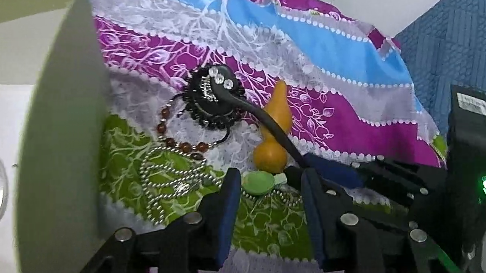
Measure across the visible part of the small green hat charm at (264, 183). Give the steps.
True size ~ 1.9 cm
Edges: (264, 171), (264, 195)
Size in pixels = 195 - 171 = 24 px
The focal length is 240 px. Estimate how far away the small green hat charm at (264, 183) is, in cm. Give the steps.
Depth = focal length * true size / size in pixels = 240 * 1.9 / 24 = 19.0 cm
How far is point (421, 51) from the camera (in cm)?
34.8
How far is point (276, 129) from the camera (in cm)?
18.7
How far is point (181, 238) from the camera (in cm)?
6.6
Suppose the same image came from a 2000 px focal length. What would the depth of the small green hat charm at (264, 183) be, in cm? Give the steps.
Depth = focal length * true size / size in pixels = 2000 * 1.9 / 24 = 158.3 cm
